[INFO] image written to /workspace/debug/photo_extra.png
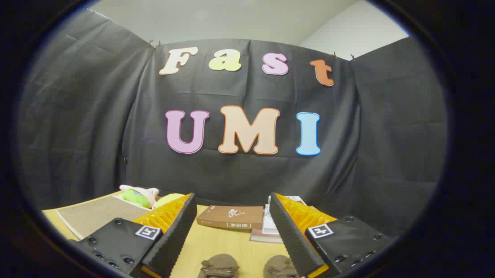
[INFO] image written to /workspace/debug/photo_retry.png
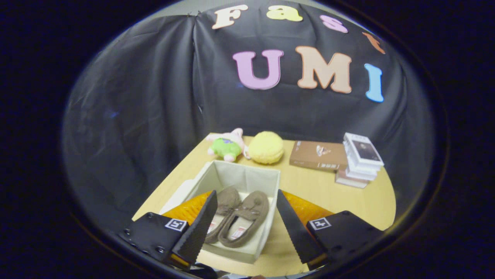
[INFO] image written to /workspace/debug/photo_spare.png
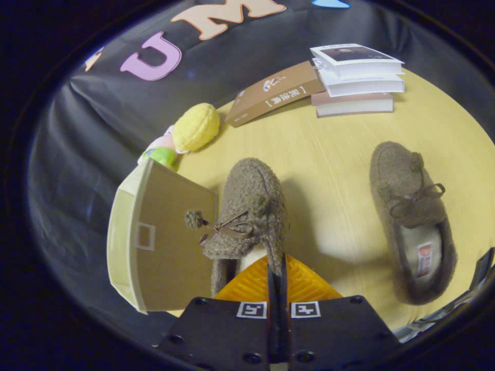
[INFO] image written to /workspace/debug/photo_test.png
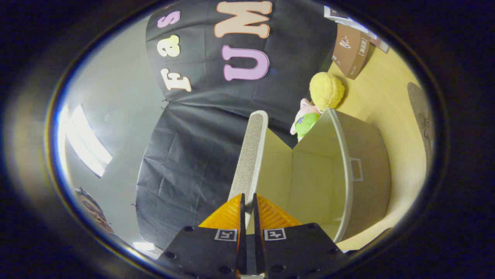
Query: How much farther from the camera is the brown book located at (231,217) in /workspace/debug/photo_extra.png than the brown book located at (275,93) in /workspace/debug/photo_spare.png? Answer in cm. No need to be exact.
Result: 19 centimeters
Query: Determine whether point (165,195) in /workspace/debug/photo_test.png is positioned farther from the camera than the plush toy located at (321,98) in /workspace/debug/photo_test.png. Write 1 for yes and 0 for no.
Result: 1
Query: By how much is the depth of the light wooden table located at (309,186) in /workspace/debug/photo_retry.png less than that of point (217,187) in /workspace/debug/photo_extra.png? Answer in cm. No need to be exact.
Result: 43 centimeters
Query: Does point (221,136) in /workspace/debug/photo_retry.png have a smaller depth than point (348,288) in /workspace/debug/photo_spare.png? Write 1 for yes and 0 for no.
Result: 0
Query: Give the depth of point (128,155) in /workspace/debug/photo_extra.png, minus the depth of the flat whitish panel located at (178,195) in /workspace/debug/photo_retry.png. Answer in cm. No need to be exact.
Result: 39 centimeters
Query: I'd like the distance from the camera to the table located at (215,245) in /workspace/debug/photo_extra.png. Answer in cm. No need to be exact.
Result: 37 centimeters
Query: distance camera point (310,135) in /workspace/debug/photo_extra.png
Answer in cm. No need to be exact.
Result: 89 centimeters
